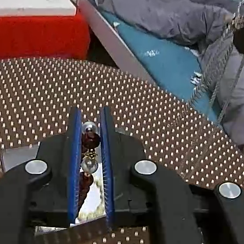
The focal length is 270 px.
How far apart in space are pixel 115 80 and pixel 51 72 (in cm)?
11.6

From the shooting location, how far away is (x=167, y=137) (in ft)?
1.391

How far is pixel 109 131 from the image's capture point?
0.342 feet

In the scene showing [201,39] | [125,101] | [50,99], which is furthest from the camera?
[201,39]

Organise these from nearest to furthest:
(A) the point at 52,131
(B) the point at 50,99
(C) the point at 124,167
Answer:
(C) the point at 124,167 → (A) the point at 52,131 → (B) the point at 50,99

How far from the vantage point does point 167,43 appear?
1286mm

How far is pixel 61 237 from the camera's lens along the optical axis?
233 millimetres

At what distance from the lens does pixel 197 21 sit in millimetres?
1193

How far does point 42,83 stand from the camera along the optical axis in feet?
1.447

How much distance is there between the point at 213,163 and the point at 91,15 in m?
1.364

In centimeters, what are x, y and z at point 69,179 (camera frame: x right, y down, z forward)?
(-1.6, 1.9, 8.3)

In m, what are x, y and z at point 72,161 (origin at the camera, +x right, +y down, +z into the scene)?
(-0.016, 0.014, 0.090)

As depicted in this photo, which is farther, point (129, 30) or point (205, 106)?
point (129, 30)

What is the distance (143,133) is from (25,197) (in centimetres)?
35.0

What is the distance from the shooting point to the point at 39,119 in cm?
38.5

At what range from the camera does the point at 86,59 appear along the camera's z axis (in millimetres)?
1738

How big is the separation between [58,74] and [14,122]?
135 millimetres

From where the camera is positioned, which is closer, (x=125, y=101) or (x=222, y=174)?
(x=222, y=174)

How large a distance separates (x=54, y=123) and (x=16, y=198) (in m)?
0.324

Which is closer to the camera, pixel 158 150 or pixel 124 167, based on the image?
pixel 124 167

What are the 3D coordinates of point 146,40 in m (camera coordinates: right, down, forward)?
(0.120, -0.385, 1.261)

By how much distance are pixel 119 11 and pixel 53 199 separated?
142.2 centimetres

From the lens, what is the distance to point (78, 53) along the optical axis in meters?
1.629
